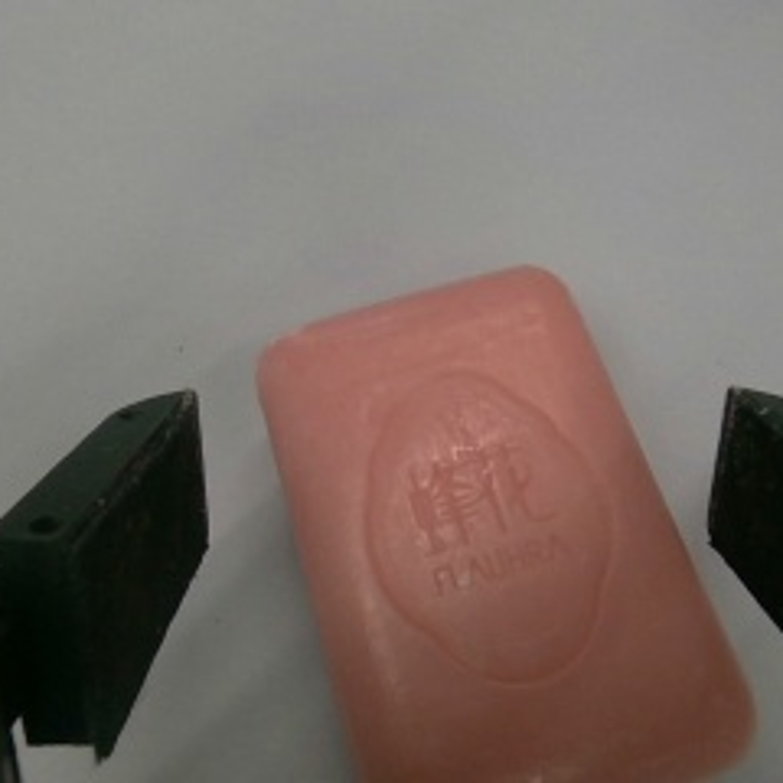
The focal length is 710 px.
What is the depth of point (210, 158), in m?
0.158
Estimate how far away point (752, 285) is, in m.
0.141
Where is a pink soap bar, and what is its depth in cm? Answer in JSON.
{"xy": [530, 660], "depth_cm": 9.1}
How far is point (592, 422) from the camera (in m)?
0.102
